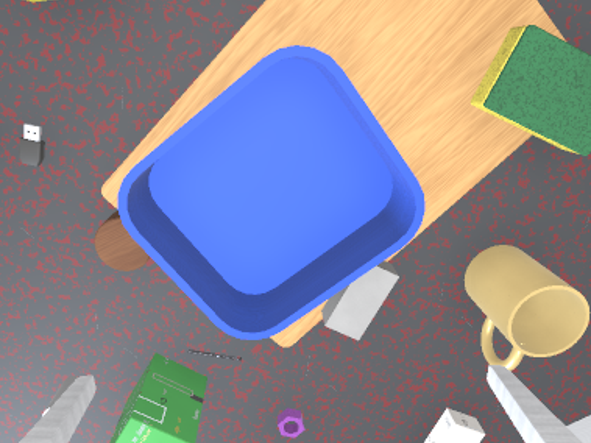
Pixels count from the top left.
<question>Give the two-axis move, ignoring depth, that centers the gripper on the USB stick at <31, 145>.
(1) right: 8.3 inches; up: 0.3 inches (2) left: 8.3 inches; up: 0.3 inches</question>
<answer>(2)</answer>
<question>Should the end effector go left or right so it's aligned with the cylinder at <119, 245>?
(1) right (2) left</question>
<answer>(2)</answer>
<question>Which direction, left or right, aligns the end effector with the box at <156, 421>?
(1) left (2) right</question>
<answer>(1)</answer>
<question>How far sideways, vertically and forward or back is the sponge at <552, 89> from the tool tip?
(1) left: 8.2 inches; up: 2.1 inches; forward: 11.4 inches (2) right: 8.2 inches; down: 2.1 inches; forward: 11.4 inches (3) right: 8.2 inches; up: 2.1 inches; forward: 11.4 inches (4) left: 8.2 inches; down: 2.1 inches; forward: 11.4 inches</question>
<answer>(3)</answer>
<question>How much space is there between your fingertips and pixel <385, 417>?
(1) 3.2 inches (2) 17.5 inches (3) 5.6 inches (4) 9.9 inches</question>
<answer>(2)</answer>
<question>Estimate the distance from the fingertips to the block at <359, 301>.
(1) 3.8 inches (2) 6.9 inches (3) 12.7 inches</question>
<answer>(3)</answer>
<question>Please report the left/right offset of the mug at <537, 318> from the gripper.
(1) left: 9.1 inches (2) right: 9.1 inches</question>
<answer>(2)</answer>
